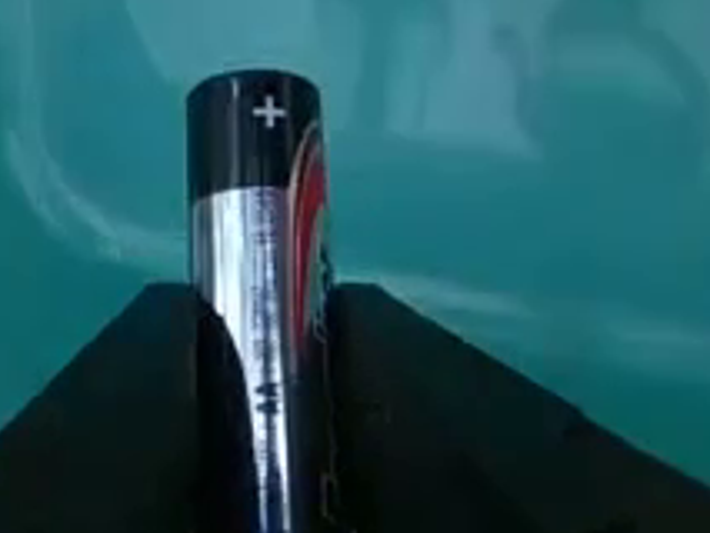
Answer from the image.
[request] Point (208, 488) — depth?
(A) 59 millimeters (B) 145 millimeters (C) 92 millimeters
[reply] C
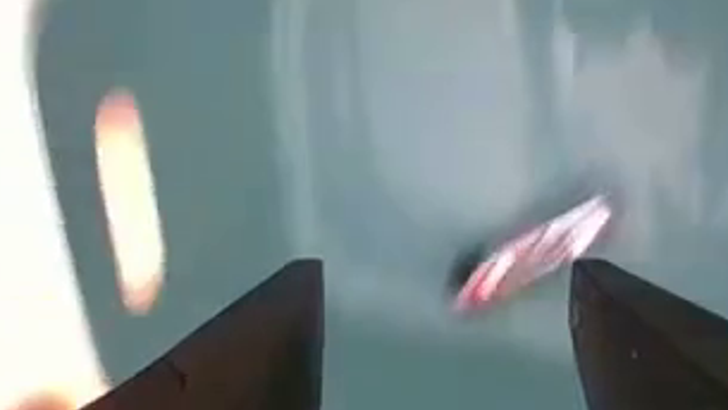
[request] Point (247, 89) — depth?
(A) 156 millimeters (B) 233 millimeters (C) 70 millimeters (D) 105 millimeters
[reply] B
